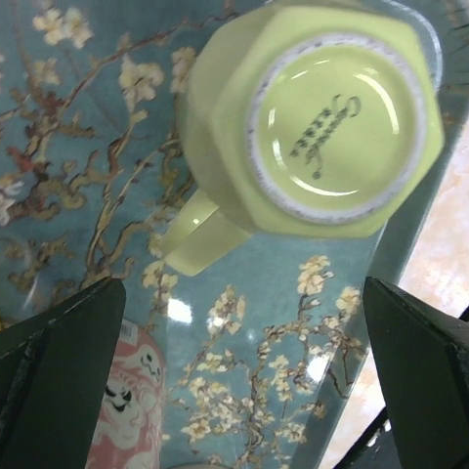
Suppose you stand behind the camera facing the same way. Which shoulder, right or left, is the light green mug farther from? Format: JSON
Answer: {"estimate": "left"}
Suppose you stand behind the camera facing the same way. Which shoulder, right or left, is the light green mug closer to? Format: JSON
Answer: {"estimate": "right"}
